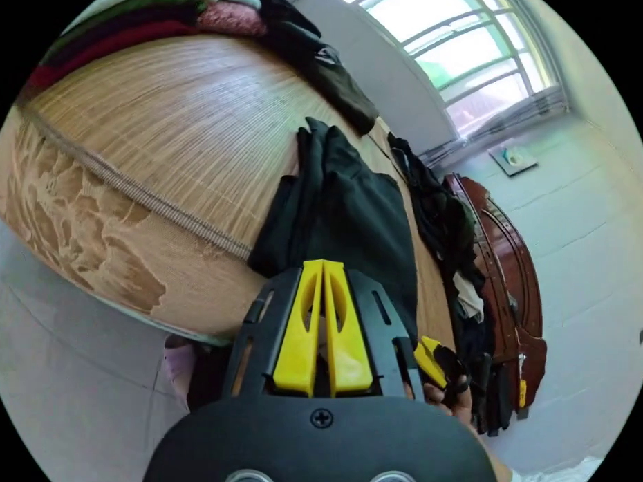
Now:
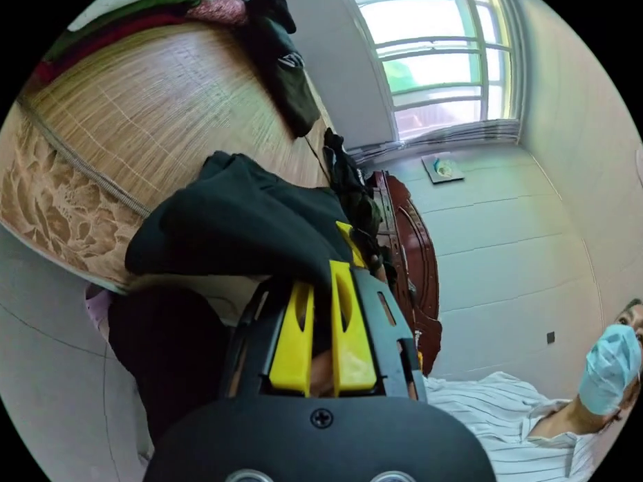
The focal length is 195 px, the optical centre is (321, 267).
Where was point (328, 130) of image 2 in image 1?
[390, 134]
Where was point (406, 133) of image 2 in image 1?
[464, 128]
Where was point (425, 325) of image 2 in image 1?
[529, 346]
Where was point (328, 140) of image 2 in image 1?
[394, 143]
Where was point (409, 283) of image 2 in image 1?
[509, 297]
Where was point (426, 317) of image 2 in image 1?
[530, 335]
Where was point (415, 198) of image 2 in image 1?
[495, 196]
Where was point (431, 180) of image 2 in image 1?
[505, 173]
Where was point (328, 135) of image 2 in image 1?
[391, 138]
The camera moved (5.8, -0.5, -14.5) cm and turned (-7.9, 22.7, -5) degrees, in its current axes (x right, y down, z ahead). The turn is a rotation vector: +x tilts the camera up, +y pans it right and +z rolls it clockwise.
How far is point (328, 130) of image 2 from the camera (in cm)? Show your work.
In image 1: (390, 134)
Lens distortion: too large to triangulate
Depth by eye ≈ 111.3 cm
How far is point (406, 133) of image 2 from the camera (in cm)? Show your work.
In image 1: (464, 128)
Lens distortion: too large to triangulate
Depth by eye ≈ 206.4 cm
